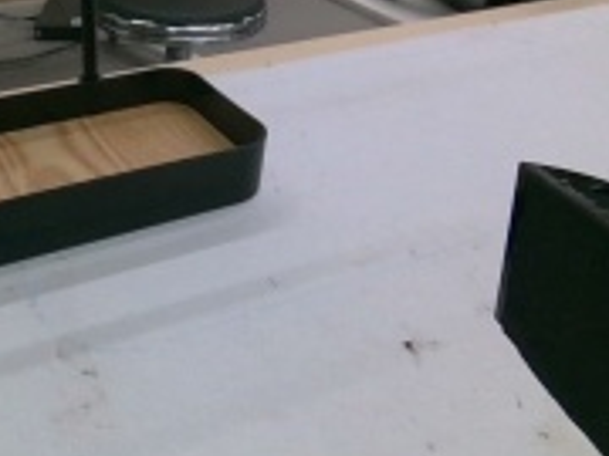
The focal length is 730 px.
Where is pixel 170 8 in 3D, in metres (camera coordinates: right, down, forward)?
(-0.240, -0.398, 1.284)

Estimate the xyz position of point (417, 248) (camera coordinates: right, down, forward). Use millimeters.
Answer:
(48, 8, 340)

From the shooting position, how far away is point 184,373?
0.256m

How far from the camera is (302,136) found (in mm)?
422

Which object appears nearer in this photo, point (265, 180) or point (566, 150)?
point (265, 180)

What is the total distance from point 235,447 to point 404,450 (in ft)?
0.172

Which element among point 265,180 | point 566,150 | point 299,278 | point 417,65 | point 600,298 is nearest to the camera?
point 600,298

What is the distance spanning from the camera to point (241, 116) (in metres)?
0.368

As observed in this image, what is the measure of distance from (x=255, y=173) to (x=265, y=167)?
0.037 m

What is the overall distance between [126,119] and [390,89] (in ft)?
0.631

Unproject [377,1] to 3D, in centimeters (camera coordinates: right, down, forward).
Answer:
(26.6, -85.7, 280.4)

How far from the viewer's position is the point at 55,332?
0.261 meters

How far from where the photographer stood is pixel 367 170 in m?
0.396

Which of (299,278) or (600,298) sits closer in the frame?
(600,298)

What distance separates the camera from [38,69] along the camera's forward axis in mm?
2159

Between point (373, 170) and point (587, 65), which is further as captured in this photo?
point (587, 65)

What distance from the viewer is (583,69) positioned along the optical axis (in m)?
0.571

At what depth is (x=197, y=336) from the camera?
0.891ft

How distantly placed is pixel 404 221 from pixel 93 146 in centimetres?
15.6

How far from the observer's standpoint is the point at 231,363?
0.263 metres

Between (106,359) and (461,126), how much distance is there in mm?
280

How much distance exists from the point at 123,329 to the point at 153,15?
3.566ft

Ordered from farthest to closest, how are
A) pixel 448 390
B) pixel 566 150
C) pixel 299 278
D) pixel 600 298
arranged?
1. pixel 566 150
2. pixel 299 278
3. pixel 448 390
4. pixel 600 298
